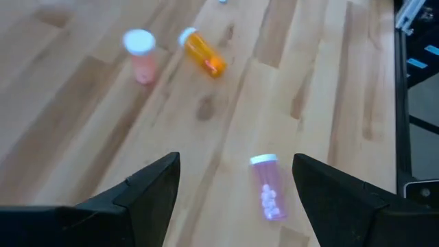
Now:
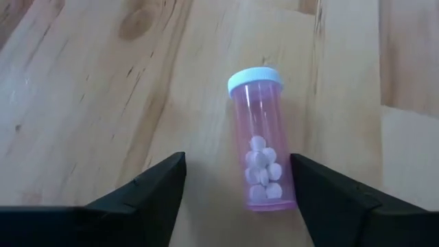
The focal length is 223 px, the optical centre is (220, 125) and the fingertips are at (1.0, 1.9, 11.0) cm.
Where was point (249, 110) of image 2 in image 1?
[264, 175]
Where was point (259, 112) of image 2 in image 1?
[267, 174]
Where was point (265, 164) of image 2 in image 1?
[271, 198]
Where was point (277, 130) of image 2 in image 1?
[276, 182]
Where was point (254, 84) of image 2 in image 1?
[264, 162]
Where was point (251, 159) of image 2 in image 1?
[264, 196]
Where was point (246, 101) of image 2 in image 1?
[261, 170]
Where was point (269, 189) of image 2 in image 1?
[273, 210]
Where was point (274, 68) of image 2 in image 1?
[274, 152]
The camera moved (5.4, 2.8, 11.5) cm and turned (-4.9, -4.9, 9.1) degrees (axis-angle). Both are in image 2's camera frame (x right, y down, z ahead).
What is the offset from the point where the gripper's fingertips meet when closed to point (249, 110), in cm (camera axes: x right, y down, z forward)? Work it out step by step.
Same point in image 1: (264, 175)
Lens distortion: small
Without the rotation = (264, 175) rotated by (4.9, 4.9, -9.1) degrees = (289, 147)
Shift in x = 289 − 249 = 40 px
Pixels from centre = 289 − 220 = 69 px
Depth = (focal length × move right − pixels from centre × move ahead) / shift = (223 × 5.4 − 69 × 11.5) / 40 = (1204.2 − 793.5) / 40 = 410.7 / 40 = 10.3 cm
Right of the camera = (x − centre x) × depth / focal length = (249 − 220) × 10.3 / 223 = 1.3 cm
Down from the camera = (y − centre y) × depth / focal length = (110 − 125) × 10.3 / 223 = -0.7 cm
From the fingertips = (right, down, depth) − fingertips = (1.3, -0.7, 10.3) − (1.0, 1.9, 11.0) = (0.3, -2.6, -0.7) cm
Between the fingers? no
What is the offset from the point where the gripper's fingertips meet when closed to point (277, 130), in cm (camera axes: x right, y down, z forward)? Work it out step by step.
Same point in image 1: (276, 182)
Lens distortion: small
Without the rotation = (276, 182) rotated by (4.9, 4.9, -9.1) degrees = (303, 152)
Shift in x = 303 − 277 = 26 px
Pixels from centre = 303 − 220 = 83 px
Depth = (focal length × move right − pixels from centre × move ahead) / shift = (223 × 5.4 − 83 × 11.5) / 26 = (1204.2 − 954.5) / 26 = 249.7 / 26 = 9.6 cm
Right of the camera = (x − centre x) × depth / focal length = (277 − 220) × 9.6 / 223 = 2.5 cm
Down from the camera = (y − centre y) × depth / focal length = (130 − 125) × 9.6 / 223 = 0.2 cm
From the fingertips = (right, down, depth) − fingertips = (2.5, 0.2, 9.6) − (1.0, 1.9, 11.0) = (1.5, -1.7, -1.4) cm
Between the fingers? no
